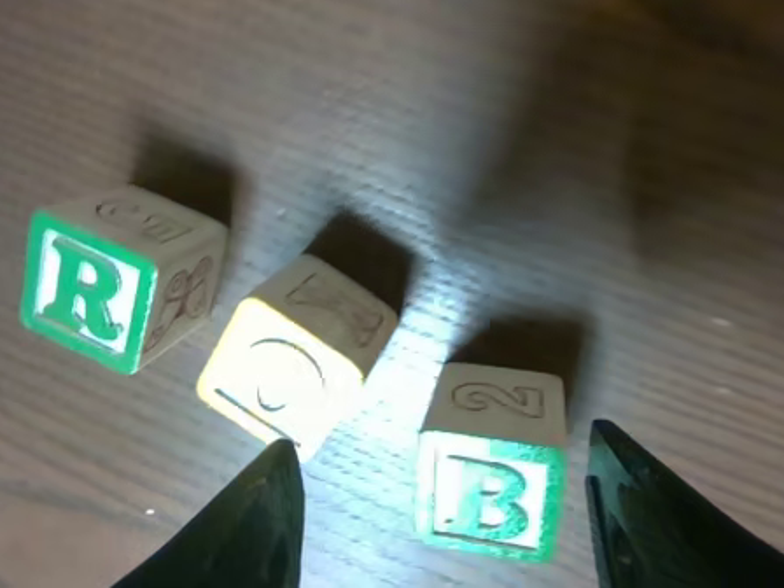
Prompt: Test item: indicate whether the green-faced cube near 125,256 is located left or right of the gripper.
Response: left

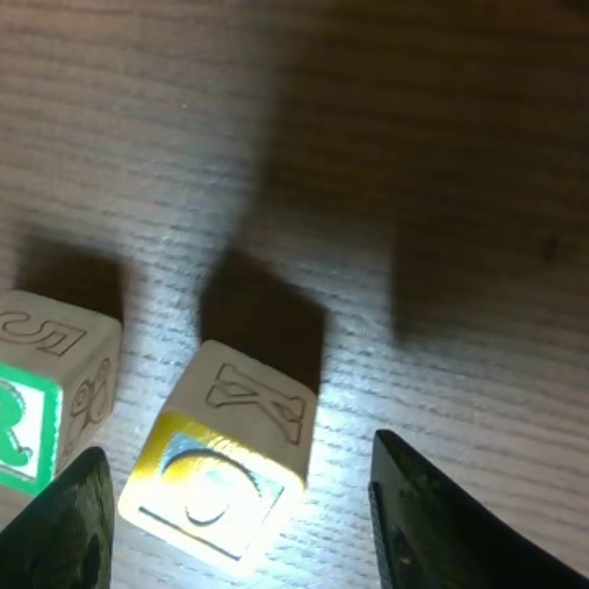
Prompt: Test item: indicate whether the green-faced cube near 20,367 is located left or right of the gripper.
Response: left

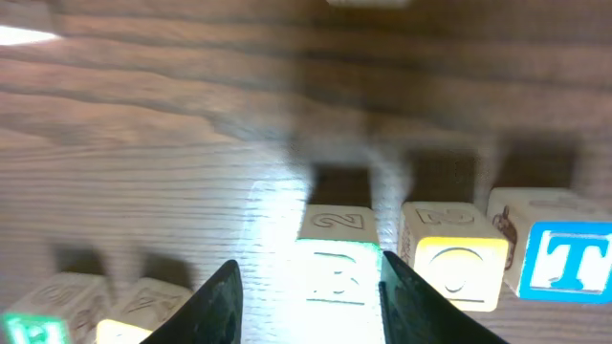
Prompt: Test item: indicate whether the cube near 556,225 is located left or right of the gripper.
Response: right

